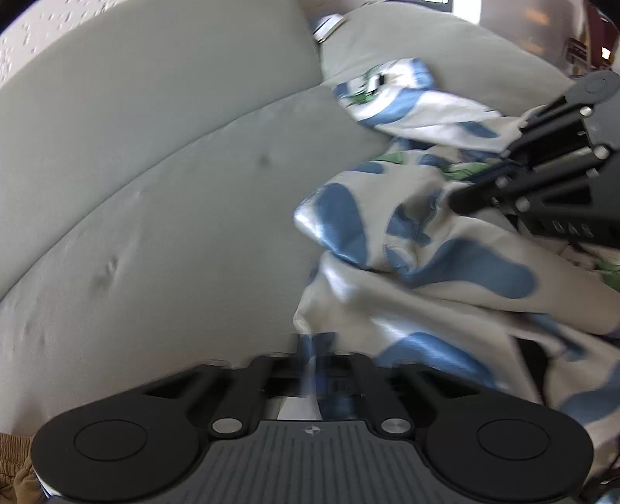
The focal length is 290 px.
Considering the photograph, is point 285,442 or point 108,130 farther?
point 108,130

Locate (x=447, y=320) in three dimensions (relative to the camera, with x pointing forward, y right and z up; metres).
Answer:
(0.121, 0.061, -0.021)

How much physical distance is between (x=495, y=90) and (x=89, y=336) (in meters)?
0.441

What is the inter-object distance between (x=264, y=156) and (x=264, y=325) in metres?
0.167

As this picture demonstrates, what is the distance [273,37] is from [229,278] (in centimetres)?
36.6

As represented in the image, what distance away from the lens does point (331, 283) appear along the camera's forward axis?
0.506 ft

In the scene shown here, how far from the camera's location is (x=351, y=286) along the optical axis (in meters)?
0.145

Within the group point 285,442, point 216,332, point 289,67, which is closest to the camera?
point 285,442

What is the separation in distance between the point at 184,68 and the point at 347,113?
0.226 meters

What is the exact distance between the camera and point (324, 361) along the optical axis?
10.7 cm

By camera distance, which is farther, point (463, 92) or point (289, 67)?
point (289, 67)

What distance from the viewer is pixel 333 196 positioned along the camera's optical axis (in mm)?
183

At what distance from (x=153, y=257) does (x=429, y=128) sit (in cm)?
25.7

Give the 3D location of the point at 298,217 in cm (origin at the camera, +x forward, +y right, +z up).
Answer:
(19.0, -1.0, 3.7)

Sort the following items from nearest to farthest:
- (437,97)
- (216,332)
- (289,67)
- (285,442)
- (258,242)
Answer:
(285,442) < (216,332) < (258,242) < (437,97) < (289,67)

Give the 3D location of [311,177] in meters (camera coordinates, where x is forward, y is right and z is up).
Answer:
(0.223, -0.002, 0.077)

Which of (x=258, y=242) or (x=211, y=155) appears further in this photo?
(x=211, y=155)

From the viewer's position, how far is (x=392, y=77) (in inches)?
10.06

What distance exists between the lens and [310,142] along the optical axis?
255 millimetres

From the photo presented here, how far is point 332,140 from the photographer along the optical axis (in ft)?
0.830

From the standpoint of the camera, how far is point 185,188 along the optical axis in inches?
9.44

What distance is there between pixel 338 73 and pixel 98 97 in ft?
1.071

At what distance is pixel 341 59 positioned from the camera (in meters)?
0.324
